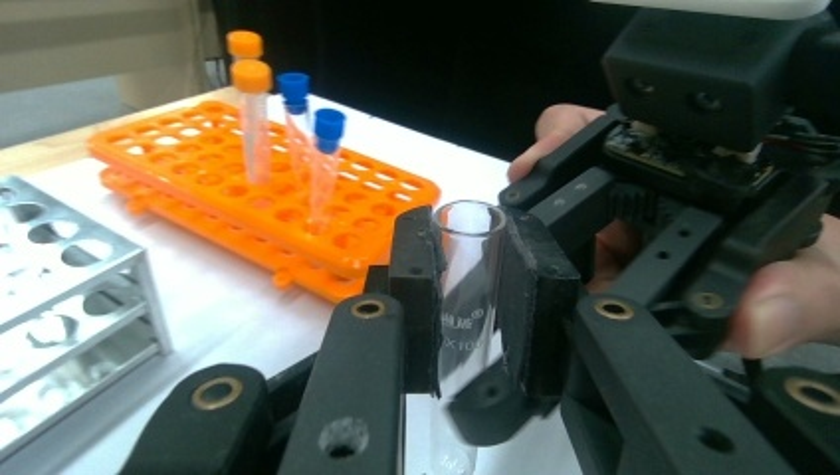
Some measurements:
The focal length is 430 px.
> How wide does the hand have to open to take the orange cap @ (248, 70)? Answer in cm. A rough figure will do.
2 centimeters
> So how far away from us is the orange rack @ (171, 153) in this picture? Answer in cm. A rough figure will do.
32 centimeters
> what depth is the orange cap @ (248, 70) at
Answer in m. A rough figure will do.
0.24 meters
